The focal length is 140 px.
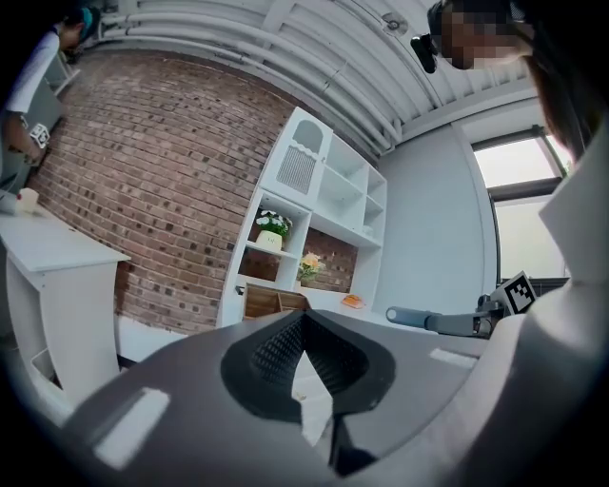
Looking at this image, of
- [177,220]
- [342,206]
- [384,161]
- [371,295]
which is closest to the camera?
[177,220]

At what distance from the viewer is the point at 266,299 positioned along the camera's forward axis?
1.317ft

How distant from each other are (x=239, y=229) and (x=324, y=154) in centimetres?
70.3

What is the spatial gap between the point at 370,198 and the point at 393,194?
2.392ft

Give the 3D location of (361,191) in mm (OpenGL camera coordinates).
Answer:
(419, 362, -979)

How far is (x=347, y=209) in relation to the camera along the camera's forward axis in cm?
110.2

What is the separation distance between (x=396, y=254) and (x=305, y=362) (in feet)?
4.46

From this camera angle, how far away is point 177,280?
64.9 cm

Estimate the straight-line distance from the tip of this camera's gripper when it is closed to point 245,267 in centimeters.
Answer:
84.1

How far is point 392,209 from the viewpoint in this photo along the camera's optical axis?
144.5cm

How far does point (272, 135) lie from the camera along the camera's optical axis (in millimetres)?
980

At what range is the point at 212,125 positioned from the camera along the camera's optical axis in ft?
2.44

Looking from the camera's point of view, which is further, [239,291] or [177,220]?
[177,220]

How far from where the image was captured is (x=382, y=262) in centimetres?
139.1

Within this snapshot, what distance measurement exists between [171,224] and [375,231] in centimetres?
144.6

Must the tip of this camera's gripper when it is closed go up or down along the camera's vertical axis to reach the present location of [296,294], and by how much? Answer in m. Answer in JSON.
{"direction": "down", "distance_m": 0.128}

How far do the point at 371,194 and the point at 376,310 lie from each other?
45.63 inches

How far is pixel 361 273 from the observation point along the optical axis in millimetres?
1168

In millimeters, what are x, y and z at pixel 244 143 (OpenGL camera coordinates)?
(-426, 701, -867)

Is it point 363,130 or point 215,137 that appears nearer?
point 215,137

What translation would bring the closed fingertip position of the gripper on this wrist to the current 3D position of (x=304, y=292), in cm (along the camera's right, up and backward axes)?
(0.0, -30.7, -85.9)

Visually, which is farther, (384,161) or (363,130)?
(384,161)

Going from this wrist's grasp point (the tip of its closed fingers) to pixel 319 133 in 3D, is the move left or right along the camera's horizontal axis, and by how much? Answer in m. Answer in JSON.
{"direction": "right", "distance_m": 0.093}

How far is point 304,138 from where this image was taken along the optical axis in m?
0.77

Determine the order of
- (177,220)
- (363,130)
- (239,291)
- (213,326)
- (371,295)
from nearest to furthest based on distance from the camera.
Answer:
(239,291) → (177,220) → (213,326) → (371,295) → (363,130)

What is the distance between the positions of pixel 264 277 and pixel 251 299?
54.4 centimetres

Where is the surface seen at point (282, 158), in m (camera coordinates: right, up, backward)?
(-0.109, 0.418, -0.663)
